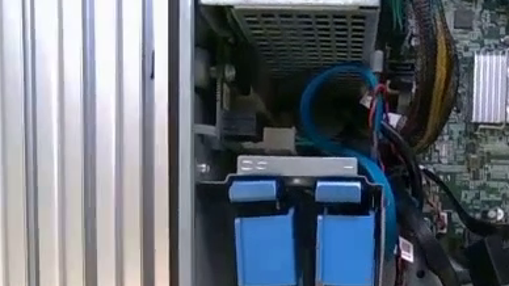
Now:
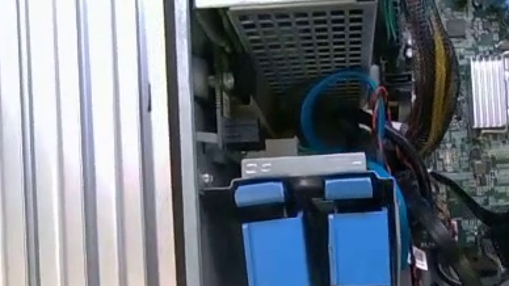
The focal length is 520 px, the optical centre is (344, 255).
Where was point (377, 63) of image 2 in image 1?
[382, 49]
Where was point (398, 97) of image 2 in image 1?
[399, 87]
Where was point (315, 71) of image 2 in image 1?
[317, 62]
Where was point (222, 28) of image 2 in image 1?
[226, 21]
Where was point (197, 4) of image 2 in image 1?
[202, 0]
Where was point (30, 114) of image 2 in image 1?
[33, 74]
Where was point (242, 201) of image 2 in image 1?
[235, 197]
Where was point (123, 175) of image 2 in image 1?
[124, 141]
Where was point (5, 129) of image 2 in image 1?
[7, 87]
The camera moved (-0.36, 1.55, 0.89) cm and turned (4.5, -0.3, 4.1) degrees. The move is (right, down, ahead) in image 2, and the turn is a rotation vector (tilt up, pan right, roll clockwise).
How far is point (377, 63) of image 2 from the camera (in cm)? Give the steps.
Match in image 1: (382, 49)
Lens distortion: small
With the camera's turn undone = (382, 49) rotated by (-4.5, 0.3, -4.1) degrees = (371, 93)
Shift in y = 93 − 63 = 30 px
Pixels from centre = 93 − 255 = -162 px
Depth = (focal length × move down − pixels from centre × move ahead) / shift = (520 × 1.55 − (-162) × 0.89) / 30 = (806 − (-144.18)) / 30 = 950.18 / 30 = 31.7 cm
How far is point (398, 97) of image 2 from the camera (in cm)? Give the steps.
Match in image 1: (399, 87)
Lens distortion: small
With the camera's turn undone = (399, 87) rotated by (-4.5, 0.3, -4.1) degrees = (390, 127)
Shift in y = 127 − 97 = 30 px
Pixels from centre = 127 − 255 = -128 px
Depth = (focal length × move down − pixels from centre × move ahead) / shift = (520 × 1.55 − (-128) × 0.89) / 30 = (806 − (-113.92)) / 30 = 919.92 / 30 = 30.7 cm
